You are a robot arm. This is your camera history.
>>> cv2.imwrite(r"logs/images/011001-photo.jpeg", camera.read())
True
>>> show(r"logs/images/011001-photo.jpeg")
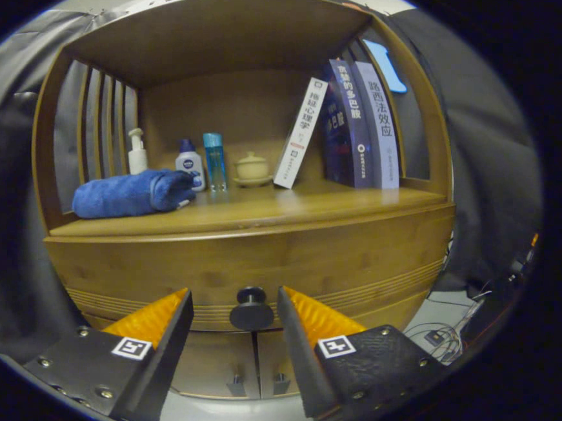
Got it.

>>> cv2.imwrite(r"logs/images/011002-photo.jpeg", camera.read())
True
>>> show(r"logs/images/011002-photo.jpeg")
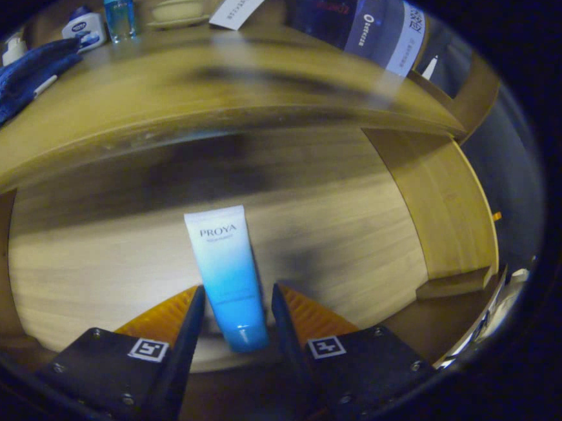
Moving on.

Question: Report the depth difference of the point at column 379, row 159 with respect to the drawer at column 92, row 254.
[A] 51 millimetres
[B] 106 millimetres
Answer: [B]

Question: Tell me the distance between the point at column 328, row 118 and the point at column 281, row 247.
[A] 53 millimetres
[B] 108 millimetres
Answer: [B]

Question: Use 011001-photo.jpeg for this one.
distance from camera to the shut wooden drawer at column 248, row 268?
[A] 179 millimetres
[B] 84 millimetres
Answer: [A]

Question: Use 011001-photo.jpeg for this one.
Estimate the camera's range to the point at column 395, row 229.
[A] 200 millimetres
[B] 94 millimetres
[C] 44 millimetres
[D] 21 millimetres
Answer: [A]

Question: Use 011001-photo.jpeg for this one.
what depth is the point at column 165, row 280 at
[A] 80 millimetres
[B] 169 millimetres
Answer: [B]

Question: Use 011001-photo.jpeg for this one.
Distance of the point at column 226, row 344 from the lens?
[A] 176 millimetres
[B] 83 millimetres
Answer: [A]

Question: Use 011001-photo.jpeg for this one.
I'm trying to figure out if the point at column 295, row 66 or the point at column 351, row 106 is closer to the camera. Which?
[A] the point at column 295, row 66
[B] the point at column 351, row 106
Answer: [B]

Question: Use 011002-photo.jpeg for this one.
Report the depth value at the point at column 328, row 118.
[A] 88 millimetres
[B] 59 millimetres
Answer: [A]

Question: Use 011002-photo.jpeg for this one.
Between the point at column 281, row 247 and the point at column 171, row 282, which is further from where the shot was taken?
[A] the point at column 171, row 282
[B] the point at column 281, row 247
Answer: [B]

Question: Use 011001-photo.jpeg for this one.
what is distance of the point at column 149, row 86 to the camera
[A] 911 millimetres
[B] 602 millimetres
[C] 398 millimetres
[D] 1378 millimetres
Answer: [C]

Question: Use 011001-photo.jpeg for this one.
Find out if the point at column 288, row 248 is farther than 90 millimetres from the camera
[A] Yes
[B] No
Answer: [A]

